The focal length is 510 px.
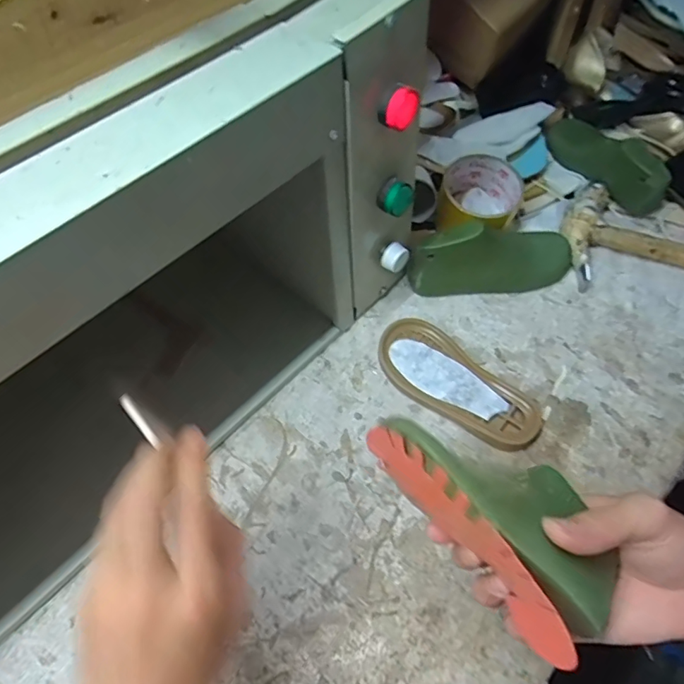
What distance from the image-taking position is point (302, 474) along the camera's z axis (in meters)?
0.430

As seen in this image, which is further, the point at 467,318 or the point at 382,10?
the point at 467,318

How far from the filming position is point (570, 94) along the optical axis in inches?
24.65

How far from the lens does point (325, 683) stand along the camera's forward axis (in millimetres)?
349

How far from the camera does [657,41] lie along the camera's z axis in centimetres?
60.7

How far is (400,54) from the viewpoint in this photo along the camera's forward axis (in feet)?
1.070

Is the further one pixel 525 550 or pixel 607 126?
pixel 607 126

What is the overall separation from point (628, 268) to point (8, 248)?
533mm

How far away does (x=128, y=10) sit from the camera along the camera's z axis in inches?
9.25

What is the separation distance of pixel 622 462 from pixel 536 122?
0.380m

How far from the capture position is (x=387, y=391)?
1.529ft

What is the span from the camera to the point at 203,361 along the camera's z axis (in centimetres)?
48.1

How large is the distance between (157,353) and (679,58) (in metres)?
0.685

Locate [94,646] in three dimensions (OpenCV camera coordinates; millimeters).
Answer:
(-117, 143, 239)

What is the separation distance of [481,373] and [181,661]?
32.1 cm

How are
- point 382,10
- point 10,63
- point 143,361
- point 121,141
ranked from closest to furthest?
point 10,63 < point 121,141 < point 382,10 < point 143,361

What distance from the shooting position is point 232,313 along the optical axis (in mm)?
511

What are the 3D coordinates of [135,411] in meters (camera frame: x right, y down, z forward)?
(-0.126, 0.042, 0.309)

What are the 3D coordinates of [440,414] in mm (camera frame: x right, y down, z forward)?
(86, 64, 447)

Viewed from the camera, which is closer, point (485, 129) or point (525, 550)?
point (525, 550)

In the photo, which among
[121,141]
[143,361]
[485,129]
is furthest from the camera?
[485,129]

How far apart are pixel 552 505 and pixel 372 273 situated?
0.926 feet

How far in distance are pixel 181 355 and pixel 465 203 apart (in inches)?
13.52
